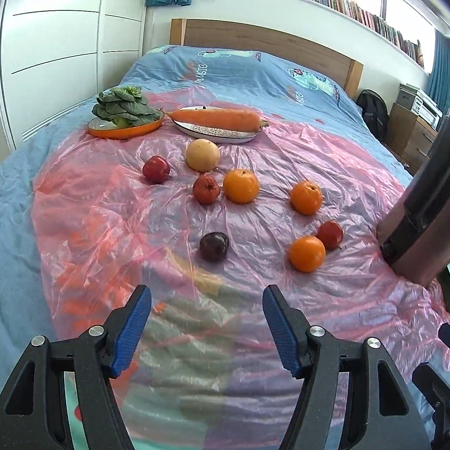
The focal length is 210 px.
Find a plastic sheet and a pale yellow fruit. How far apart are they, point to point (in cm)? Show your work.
Plastic sheet: at (206, 380), depth ≈ 12.5 cm
Pale yellow fruit: at (203, 155), depth ≈ 28.7 cm
Difference in the image plane ≈ 21.5 cm
Depth difference = 28.7 - 12.5 = 16.2 cm
Straight-line distance = √(difference in the image plane² + depth difference²) = √(21.5² + 16.2²) = 26.9 cm
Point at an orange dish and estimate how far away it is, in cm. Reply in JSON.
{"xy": [97, 128], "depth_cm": 37.3}
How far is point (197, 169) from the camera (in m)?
0.30
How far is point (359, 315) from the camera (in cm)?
15.9
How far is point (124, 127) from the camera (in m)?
0.39
